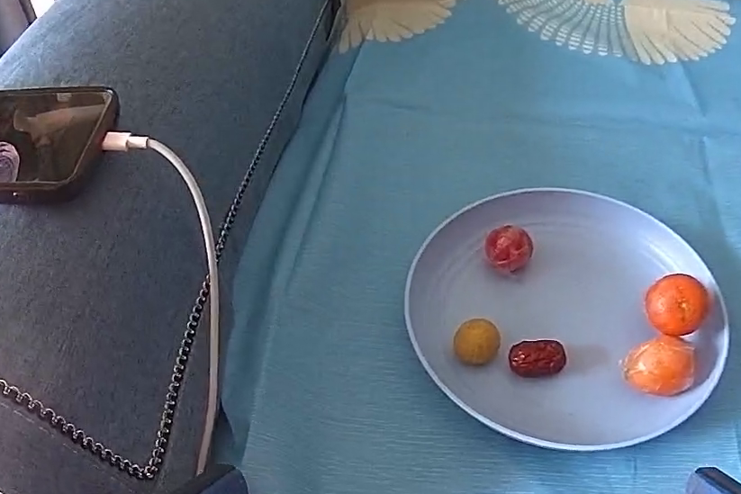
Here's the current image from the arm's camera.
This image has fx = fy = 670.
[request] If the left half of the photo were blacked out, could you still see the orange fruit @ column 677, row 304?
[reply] yes
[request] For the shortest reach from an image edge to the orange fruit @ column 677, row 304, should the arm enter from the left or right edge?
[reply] right
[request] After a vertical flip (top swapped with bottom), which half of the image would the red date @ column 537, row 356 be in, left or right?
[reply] right
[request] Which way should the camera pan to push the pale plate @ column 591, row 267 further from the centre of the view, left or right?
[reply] left
